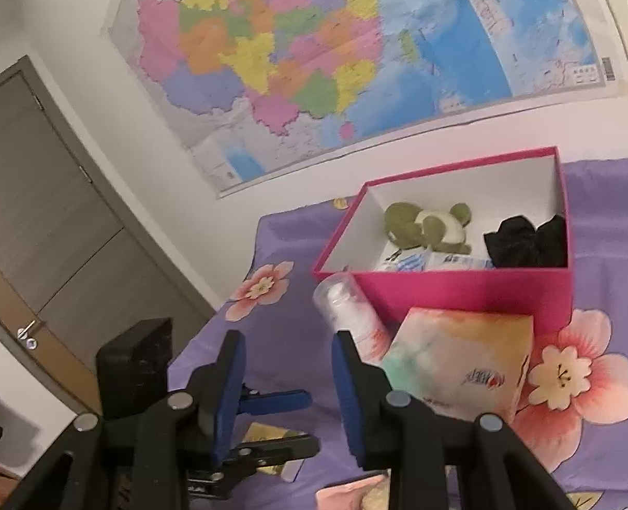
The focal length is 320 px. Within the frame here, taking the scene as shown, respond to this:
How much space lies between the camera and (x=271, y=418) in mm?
345

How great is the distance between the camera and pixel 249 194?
79.2 centimetres

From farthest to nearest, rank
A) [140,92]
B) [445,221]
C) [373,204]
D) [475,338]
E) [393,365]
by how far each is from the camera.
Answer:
1. [140,92]
2. [373,204]
3. [445,221]
4. [393,365]
5. [475,338]

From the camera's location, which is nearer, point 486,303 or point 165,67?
point 486,303

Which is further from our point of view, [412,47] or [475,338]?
[412,47]

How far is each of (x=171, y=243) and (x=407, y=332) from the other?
1454 mm

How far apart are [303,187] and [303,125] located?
0.15m

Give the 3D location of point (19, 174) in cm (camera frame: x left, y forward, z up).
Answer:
(133.0, 94.6, 38.4)

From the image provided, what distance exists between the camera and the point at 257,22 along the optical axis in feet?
1.35

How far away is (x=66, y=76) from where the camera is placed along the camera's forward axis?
35.78 inches

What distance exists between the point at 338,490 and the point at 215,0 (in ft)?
2.31

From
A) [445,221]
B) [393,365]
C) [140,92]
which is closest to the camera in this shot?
[393,365]

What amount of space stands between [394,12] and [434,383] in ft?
1.35

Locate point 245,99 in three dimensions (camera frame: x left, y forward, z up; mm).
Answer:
(128, 557, 303)

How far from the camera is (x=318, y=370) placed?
371mm

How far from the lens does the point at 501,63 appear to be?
280 mm

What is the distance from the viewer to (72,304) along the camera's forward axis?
3.732ft

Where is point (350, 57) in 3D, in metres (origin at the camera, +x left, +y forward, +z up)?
(-0.058, 0.390, 0.281)

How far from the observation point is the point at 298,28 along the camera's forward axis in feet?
1.28

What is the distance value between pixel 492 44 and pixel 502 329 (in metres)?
0.31

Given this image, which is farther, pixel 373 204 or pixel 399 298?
pixel 373 204

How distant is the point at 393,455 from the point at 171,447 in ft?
0.17

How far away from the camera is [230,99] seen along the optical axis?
578 mm
